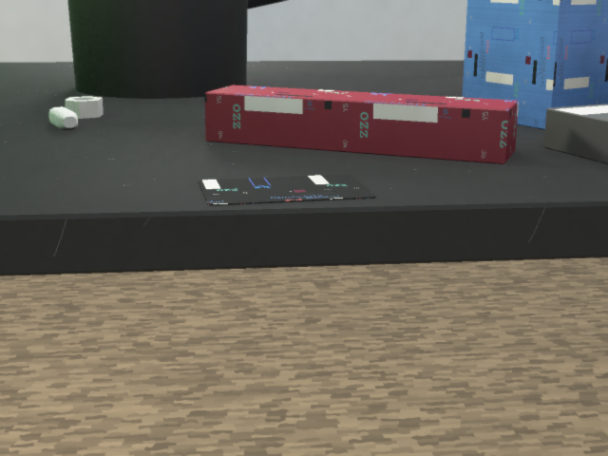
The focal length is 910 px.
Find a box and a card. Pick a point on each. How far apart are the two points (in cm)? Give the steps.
Box: pixel (364, 123), depth ≈ 56.7 cm
Card: pixel (283, 189), depth ≈ 47.4 cm
Offset in the image plane ≈ 6.6 cm
Depth offset = 56.7 - 47.4 = 9.3 cm
Total distance = sqrt(offset in the image plane^2 + depth offset^2) = sqrt(6.6^2 + 9.3^2) = 11.4 cm
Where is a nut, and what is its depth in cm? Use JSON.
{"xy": [85, 106], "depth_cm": 69.7}
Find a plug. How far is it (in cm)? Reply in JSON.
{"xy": [63, 118], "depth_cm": 64.1}
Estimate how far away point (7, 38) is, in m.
3.42
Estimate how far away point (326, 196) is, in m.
0.46
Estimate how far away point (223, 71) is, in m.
0.83
